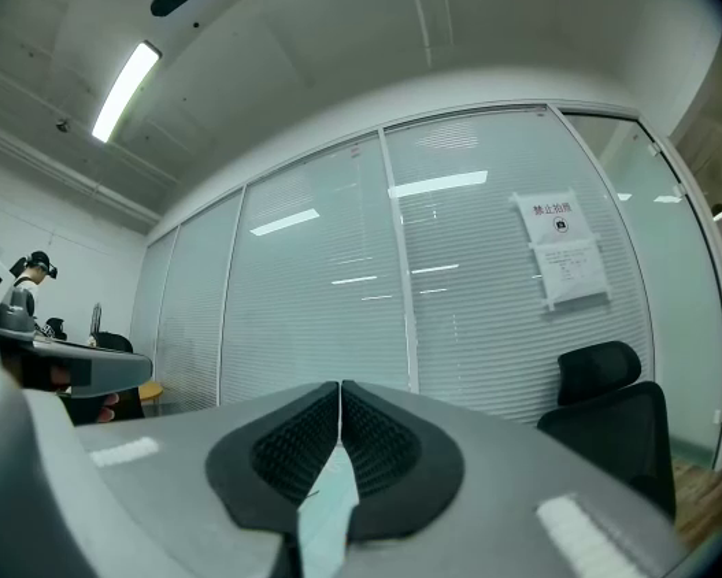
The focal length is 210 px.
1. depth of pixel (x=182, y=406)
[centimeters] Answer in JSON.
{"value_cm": 116.3}
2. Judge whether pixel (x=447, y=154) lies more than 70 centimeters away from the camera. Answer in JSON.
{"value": true}
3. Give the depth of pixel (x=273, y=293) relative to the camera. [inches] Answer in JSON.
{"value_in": 42.4}
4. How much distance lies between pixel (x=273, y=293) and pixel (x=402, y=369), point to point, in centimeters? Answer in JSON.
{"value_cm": 76.3}
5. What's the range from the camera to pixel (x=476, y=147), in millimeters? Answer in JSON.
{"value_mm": 901}
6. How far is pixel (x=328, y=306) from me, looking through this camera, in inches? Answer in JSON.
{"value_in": 37.4}
